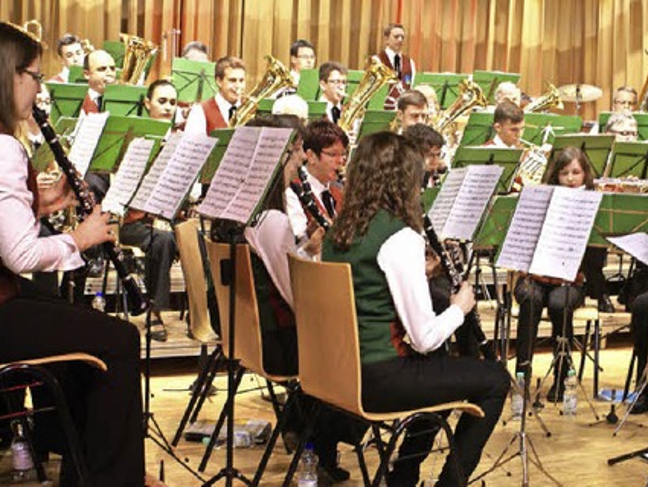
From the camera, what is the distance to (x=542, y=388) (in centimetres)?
643

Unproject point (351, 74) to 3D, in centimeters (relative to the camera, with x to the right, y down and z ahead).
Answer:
(20, -125, 894)

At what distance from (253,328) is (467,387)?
2.93ft

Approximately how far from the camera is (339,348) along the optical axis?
3608 millimetres

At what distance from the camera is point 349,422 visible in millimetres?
4290

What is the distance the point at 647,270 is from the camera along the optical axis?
21.9 ft

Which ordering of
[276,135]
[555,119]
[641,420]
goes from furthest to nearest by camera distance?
[555,119], [641,420], [276,135]

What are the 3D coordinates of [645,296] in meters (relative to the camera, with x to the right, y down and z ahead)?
(1.63, 0.27, 6.05)

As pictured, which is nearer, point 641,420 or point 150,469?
point 150,469

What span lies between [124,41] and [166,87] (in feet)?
6.33

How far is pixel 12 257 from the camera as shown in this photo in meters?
3.50

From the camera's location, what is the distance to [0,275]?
3.64 m

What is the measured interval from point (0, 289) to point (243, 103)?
180 inches

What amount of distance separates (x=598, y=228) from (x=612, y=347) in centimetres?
306

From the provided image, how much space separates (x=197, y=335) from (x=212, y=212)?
1.37 meters

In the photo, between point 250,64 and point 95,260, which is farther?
point 250,64

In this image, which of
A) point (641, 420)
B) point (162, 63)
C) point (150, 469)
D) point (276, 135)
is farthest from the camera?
point (162, 63)

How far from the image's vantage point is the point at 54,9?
10.2m

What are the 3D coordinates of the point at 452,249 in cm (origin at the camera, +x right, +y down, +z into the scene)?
(56, 3, 524)

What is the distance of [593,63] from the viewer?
1311 centimetres

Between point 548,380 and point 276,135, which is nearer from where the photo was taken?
point 276,135

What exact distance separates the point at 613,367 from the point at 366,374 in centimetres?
390

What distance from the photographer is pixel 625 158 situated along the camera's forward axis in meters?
6.57
